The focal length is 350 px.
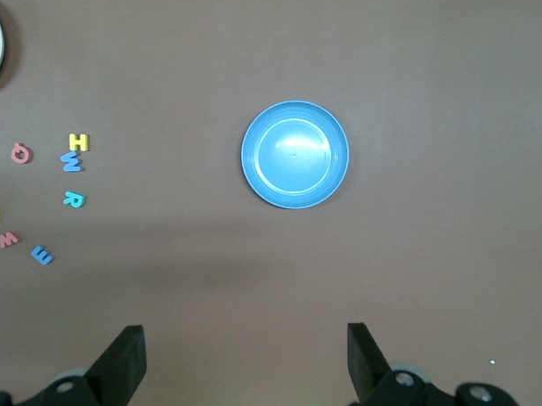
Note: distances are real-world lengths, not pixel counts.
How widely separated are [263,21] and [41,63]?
42.4cm

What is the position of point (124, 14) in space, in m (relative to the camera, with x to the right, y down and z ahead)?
(-0.271, -0.348, 0.630)

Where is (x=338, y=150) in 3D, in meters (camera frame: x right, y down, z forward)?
(0.126, -0.097, 0.643)

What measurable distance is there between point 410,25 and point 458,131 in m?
0.217

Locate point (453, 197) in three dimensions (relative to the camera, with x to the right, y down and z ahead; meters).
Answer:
(0.354, -0.011, 0.665)

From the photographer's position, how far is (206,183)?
0.661m

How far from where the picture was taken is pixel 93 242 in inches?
26.46

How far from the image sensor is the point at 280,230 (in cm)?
67.0

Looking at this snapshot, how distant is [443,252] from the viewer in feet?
2.217

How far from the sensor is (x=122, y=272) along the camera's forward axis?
67.8 cm

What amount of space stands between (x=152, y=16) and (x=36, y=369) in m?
0.738

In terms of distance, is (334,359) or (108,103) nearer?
(108,103)

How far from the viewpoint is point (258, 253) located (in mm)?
675

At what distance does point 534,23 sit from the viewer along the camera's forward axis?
634mm

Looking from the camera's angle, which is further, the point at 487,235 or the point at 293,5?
the point at 487,235

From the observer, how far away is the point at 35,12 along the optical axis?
629 millimetres

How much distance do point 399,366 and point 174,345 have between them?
1.503 feet

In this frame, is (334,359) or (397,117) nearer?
(397,117)

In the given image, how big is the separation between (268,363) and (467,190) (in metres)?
0.522

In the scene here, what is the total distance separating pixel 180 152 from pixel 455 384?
72.5 centimetres

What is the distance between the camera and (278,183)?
25.77 inches
